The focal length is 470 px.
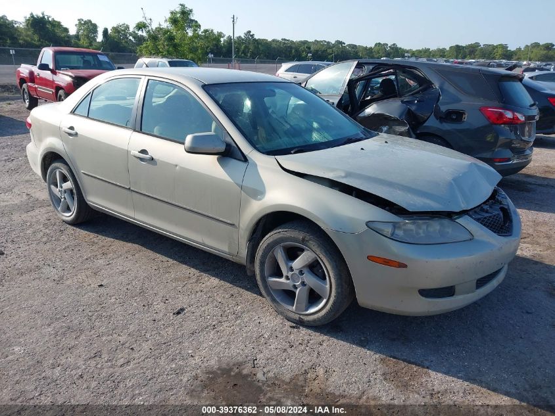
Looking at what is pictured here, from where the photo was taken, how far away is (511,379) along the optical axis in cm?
278

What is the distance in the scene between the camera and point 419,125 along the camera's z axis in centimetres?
639

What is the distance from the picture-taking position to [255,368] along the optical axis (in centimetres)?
288

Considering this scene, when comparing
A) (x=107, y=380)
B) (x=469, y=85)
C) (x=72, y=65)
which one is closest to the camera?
(x=107, y=380)

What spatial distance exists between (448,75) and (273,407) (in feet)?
17.5

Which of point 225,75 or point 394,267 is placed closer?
point 394,267

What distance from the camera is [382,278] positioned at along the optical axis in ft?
9.50

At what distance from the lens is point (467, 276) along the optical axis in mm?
2956

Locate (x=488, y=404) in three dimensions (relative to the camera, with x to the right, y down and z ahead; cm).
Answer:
(115, 107, 259)

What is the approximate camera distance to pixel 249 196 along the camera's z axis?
3365 millimetres

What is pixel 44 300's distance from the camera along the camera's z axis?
3.61 metres

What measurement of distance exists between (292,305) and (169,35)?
81.7 feet

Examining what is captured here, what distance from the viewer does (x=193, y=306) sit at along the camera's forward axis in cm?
356

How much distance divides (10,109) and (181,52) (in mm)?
12702

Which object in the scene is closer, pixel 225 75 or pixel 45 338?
pixel 45 338

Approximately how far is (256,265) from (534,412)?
190cm

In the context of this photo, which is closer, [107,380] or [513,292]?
[107,380]

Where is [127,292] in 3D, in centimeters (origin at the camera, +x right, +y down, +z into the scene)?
(-118, 67, 374)

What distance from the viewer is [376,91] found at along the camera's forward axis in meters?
7.13

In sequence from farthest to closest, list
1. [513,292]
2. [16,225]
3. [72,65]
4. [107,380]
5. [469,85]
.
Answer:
[72,65]
[469,85]
[16,225]
[513,292]
[107,380]

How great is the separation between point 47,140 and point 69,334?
2.51 m

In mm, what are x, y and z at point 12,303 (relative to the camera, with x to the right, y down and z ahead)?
(-1995, 722, 3557)

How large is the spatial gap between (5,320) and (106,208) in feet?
4.65
